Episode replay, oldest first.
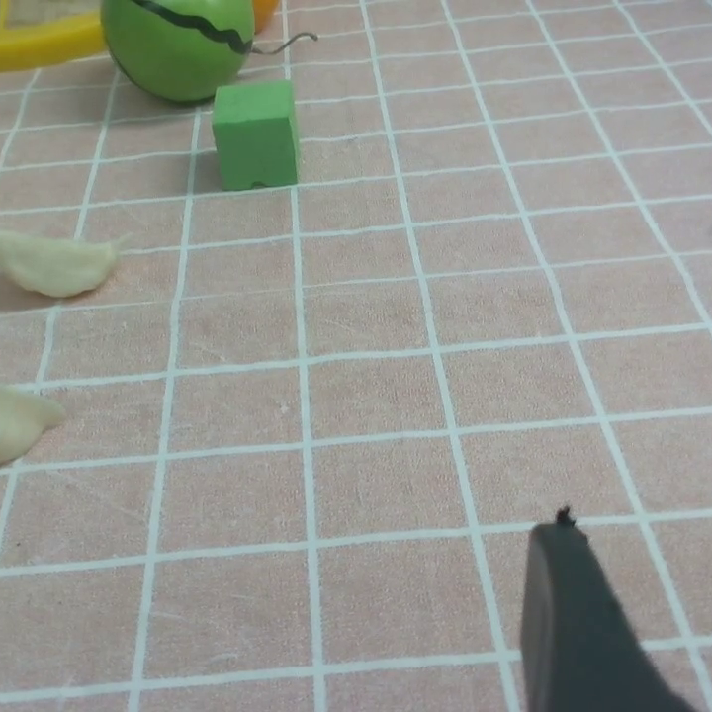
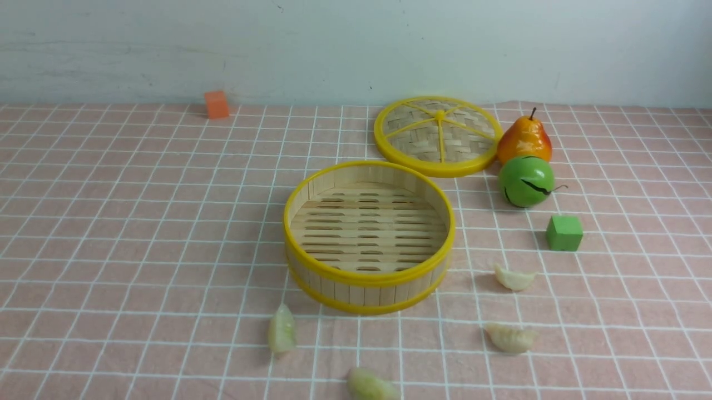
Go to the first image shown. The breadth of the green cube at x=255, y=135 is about 36 mm.
